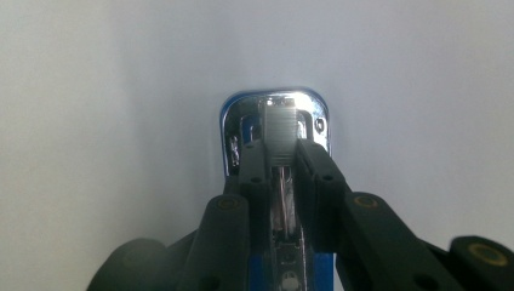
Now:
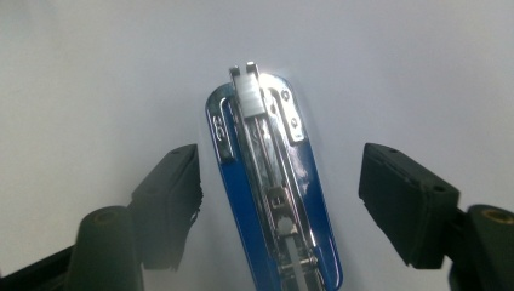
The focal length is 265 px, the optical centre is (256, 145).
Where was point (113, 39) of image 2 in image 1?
out of view
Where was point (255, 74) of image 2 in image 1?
[291, 107]
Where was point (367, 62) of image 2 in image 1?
[426, 92]
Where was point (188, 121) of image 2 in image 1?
[198, 125]
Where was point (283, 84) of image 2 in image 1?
[318, 109]
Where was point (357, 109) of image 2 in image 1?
[395, 149]
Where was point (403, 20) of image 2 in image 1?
[490, 41]
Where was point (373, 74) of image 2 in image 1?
[428, 109]
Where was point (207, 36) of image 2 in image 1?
[235, 14]
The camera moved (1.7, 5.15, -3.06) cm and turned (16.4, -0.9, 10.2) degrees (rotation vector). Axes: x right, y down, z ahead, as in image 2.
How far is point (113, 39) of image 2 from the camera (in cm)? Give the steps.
In image 1: out of view, so can't triangulate
Depth by eye ≈ 18.9 cm
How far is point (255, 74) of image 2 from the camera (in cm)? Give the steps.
In image 1: (291, 107)
Lens distortion: small
With the camera's turn undone = (291, 107) rotated by (-16.4, 0.9, -10.2) degrees = (295, 177)
Disparity in y = 177 − 74 = 103 px
Pixels from centre = 177 − 145 = 32 px
Depth = (focal length × move down − pixels from centre × move ahead) / disparity = (265 × 5.15 − 32 × (-3.06)) / 103 = (1364.75 − (-97.92)) / 103 = 1462.67 / 103 = 14.2 cm
